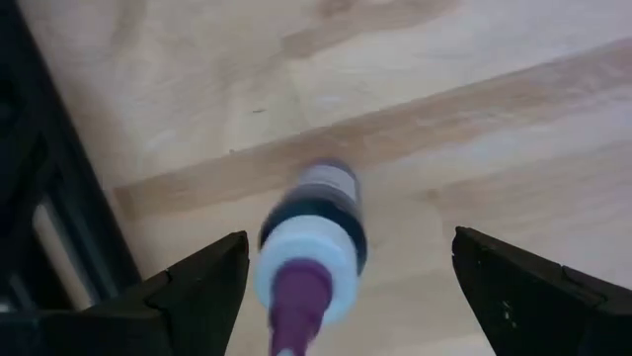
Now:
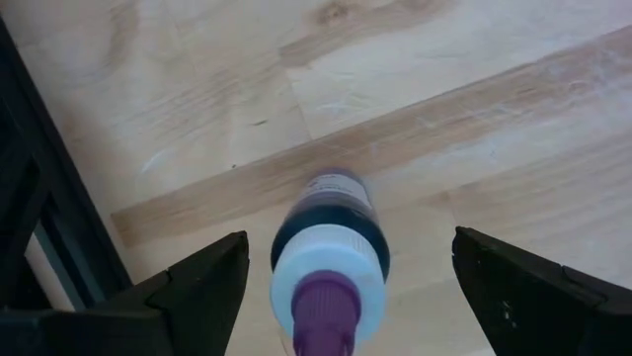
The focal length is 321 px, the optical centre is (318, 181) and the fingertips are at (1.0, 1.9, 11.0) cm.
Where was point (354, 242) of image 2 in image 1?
[333, 233]
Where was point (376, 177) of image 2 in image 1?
[368, 169]
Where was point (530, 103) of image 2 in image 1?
[524, 108]
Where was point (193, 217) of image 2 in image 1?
[191, 196]
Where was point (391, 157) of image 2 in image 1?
[384, 151]
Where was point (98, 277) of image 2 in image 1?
[101, 248]
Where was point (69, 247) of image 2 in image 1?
[74, 219]
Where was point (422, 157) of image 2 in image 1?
[414, 153]
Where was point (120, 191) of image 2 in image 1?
[124, 168]
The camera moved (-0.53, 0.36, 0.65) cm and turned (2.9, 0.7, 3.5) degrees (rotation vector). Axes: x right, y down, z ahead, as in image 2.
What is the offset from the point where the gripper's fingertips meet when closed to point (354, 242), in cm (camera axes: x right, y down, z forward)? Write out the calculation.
Same point in image 1: (333, 233)
Lens distortion: small
Corrected for the turn = (333, 233) rotated by (-2.9, -0.7, -3.5) degrees = (333, 249)
Parallax in x = 333 − 354 = -21 px
Pixels from centre = 333 − 318 = 15 px
Depth = (focal length × move right − pixels from centre × move ahead) ÷ parallax = (321 × (-0.53) − 15 × 0.65) ÷ (-21) = (-170.13 − 9.75) ÷ (-21) = -179.88 ÷ (-21) = 8.6 cm
Right of the camera = (x − centre x) × depth ÷ focal length = (354 − 318) × 8.6 ÷ 321 = 1.0 cm
Down from the camera = (y − centre y) × depth ÷ focal length = (242 − 181) × 8.6 ÷ 321 = 1.6 cm
Offset = (right, down, depth) − fingertips = (1.0, 1.6, 8.6) − (1.0, 1.9, 11.0) = (0.0, -0.3, -2.4) cm
Between the fingers? maybe
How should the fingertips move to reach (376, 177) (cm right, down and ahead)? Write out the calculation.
Same point in image 1: (368, 169)
Lens distortion: small
Corrected for the turn = (368, 169) rotated by (-2.9, -0.7, -3.5) degrees = (364, 182)
Parallax in x = 364 − 376 = -12 px
Pixels from centre = 364 − 318 = 46 px
Depth = (focal length × move right − pixels from centre × move ahead) ÷ parallax = (321 × (-0.53) − 46 × 0.65) ÷ (-12) = (-170.13 − 29.9) ÷ (-12) = -200.03 ÷ (-12) = 16.7 cm
Right of the camera = (x − centre x) × depth ÷ focal length = (376 − 318) × 16.7 ÷ 321 = 3.0 cm
Down from the camera = (y − centre y) × depth ÷ focal length = (177 − 181) × 16.7 ÷ 321 = -0.2 cm
Offset = (right, down, depth) − fingertips = (3.0, -0.2, 16.7) − (1.0, 1.9, 11.0) = (2.0, -2.1, 5.7) cm
Between the fingers? no
